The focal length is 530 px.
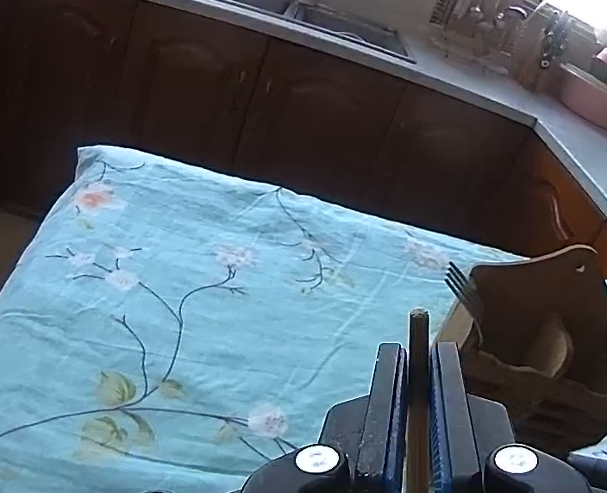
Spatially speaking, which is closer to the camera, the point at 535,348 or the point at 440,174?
the point at 535,348

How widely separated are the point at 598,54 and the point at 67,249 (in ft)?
5.70

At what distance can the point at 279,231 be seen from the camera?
57.4 cm

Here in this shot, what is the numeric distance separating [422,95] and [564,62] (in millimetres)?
692

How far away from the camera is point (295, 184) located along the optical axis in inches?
55.29

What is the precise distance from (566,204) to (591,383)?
0.80 metres

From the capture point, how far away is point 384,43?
136.4 centimetres

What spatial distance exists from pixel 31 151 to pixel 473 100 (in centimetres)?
122.4

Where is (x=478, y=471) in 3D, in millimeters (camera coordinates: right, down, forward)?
(26, 36, 76)

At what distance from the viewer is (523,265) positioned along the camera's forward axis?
35.0cm

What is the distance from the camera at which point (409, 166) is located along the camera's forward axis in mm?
1356

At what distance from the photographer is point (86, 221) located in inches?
19.12

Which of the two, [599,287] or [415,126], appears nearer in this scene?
[599,287]

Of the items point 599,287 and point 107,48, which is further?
point 107,48

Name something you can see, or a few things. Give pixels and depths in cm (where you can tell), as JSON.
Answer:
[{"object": "holder", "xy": [550, 356], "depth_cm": 32.7}, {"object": "chopstick", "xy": [416, 485]}]

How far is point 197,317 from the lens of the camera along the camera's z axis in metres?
0.44

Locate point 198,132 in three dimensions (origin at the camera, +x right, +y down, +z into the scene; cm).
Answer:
(-27.6, -28.8, 133.5)

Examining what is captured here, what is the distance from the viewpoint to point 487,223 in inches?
54.76
